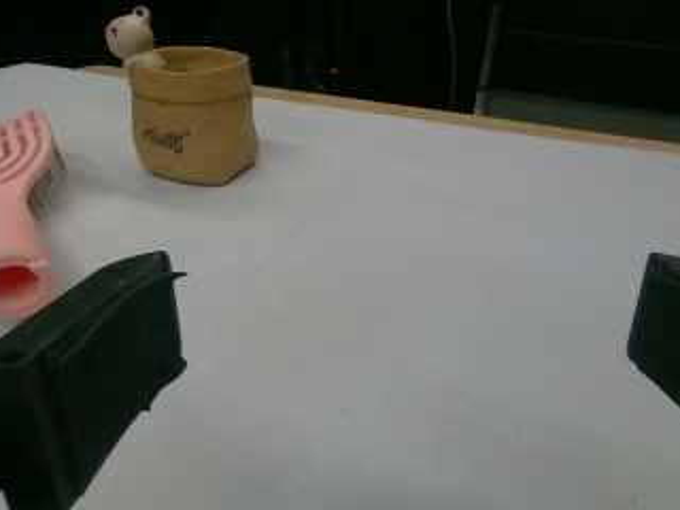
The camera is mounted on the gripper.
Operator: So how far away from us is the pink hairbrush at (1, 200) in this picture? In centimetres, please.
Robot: 25.2 centimetres
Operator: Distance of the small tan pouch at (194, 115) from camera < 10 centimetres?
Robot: No
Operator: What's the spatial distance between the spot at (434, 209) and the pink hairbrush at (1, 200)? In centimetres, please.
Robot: 24.3 centimetres
